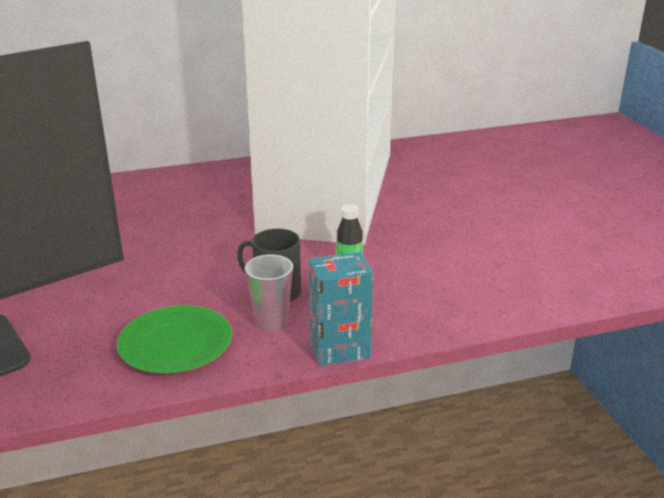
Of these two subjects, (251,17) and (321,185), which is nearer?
(251,17)

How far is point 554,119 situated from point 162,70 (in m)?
1.061

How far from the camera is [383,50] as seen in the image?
1.673 metres

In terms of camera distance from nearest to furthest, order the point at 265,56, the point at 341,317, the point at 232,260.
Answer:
the point at 341,317 → the point at 265,56 → the point at 232,260

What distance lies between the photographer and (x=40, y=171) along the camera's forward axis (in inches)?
47.40

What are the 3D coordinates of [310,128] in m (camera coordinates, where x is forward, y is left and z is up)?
(1.467, 0.039, 0.223)

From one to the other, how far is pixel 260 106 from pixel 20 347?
590 millimetres

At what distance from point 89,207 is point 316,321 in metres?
0.414

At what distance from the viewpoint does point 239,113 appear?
1.889 m

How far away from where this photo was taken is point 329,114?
1447mm

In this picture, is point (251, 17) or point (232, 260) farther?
point (232, 260)

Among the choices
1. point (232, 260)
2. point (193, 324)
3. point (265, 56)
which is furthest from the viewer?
point (232, 260)

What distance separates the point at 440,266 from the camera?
1.496 metres

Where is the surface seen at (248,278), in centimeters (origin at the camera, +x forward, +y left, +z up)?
(127.3, 13.4, -4.7)

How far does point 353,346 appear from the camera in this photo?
1.235 metres

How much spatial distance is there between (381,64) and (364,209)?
0.305 m

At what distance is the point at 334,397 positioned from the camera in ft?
7.933

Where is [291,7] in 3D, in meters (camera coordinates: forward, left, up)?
(1.362, 0.069, 0.416)

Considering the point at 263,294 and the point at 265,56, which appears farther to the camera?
the point at 265,56

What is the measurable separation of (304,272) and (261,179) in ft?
0.679

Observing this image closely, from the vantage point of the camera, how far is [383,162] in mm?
1884

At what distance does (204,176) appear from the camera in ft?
6.066

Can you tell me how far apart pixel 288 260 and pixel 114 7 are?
768mm
